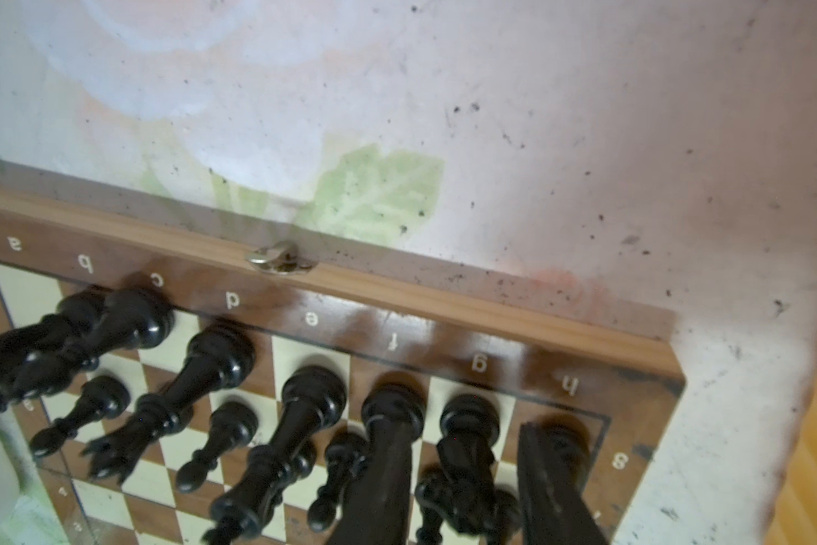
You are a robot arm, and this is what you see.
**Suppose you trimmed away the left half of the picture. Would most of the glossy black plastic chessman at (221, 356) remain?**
no

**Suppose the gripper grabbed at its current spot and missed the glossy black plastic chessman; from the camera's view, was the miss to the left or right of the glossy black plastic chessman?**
right

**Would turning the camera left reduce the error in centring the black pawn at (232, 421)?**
yes

